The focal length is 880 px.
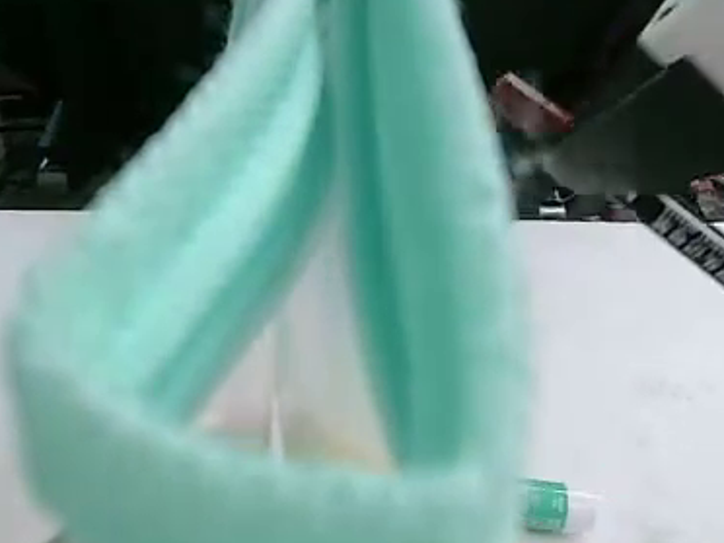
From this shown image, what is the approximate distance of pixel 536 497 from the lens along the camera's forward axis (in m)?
0.365

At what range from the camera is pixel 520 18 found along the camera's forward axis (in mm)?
551

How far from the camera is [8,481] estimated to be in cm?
35.9

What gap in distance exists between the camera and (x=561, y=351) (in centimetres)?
47.7

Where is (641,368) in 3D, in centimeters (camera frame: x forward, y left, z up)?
(47.2, -14.7, -5.1)

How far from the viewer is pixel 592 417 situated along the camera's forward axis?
0.436m

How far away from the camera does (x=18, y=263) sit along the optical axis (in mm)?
483

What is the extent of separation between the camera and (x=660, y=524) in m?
0.383

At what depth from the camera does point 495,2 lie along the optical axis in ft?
1.761

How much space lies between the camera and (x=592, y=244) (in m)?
0.565
